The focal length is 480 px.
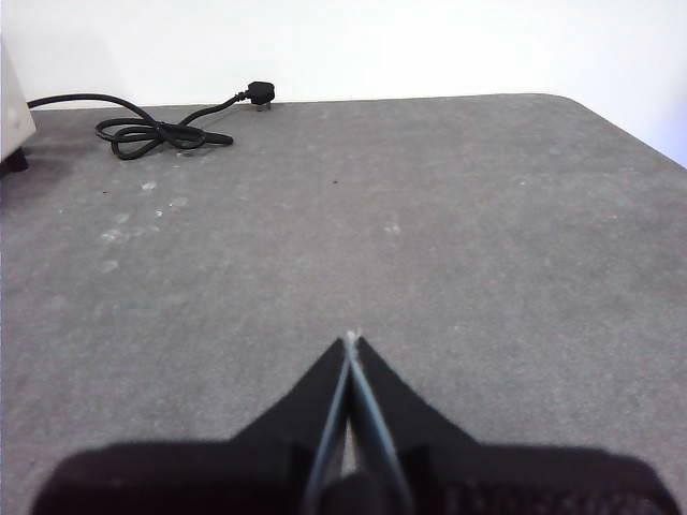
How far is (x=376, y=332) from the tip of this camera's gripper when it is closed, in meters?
0.177

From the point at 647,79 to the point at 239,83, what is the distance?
61.1 centimetres

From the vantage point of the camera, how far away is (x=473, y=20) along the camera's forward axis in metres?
0.672

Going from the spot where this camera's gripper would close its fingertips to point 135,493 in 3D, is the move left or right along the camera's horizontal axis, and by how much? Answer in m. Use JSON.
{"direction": "left", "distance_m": 0.023}

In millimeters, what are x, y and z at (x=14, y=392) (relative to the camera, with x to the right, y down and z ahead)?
(-187, 76, 268)

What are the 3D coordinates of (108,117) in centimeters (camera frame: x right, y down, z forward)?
(-33.6, -19.2, 67.3)

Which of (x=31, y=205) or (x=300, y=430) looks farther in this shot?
(x=31, y=205)

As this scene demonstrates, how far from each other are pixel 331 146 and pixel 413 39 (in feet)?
0.754

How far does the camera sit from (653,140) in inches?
31.28

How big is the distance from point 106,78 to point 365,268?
0.545m

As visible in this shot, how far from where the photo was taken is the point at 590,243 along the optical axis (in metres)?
0.395

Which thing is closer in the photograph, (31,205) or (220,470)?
(220,470)

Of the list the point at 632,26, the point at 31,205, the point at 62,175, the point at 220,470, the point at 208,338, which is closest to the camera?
the point at 220,470

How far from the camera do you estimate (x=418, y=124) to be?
2.108 feet

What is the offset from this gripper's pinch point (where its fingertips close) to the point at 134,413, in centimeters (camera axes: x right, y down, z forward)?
(-11.5, 5.8, 12.4)

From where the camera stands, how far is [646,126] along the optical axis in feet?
2.557

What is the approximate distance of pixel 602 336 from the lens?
30.4 cm

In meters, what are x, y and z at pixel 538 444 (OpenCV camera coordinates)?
(0.092, 0.094, 0.241)

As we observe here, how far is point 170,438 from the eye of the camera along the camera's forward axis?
245mm

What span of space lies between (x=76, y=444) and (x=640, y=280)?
0.371 m

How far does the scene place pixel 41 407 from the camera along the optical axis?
261mm

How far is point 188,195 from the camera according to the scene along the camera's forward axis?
18.51 inches

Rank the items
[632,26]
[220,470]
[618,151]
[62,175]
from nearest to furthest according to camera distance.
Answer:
[220,470], [62,175], [618,151], [632,26]

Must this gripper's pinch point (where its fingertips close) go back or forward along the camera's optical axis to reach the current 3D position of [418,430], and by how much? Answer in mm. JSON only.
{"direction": "back", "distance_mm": 51}

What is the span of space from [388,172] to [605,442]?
342 millimetres

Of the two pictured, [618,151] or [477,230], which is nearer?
[477,230]

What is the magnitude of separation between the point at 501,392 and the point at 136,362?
0.212m
